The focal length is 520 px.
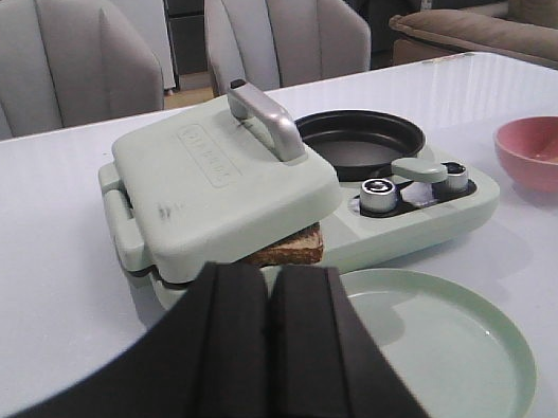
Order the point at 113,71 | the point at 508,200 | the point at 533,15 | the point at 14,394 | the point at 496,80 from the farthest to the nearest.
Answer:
1. the point at 533,15
2. the point at 113,71
3. the point at 496,80
4. the point at 508,200
5. the point at 14,394

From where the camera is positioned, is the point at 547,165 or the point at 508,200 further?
the point at 508,200

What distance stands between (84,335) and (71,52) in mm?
995

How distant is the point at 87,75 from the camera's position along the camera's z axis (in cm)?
126.4

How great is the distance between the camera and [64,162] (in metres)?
0.763

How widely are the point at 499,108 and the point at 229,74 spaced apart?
693 mm

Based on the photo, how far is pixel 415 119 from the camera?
2.758 ft

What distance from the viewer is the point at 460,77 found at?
1.010 m

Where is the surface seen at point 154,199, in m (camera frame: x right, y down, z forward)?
(-0.108, -0.008, 0.446)

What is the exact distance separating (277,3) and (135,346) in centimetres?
146.6

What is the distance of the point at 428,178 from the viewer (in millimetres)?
460

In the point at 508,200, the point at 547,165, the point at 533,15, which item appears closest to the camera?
the point at 547,165

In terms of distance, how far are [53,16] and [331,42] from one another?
2.369 ft

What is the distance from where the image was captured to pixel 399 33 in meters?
1.928

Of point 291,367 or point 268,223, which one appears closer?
point 291,367

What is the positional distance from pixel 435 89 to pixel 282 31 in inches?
24.33

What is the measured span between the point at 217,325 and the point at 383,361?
0.094 ft

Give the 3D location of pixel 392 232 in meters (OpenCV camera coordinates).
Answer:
(0.101, 0.021, 0.464)

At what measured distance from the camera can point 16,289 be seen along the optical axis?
51.1 centimetres

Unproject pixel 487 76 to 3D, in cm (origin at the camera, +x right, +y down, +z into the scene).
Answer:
(40.4, -25.7, 100.8)

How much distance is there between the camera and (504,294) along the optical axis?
47.4 cm

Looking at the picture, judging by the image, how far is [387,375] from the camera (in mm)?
80
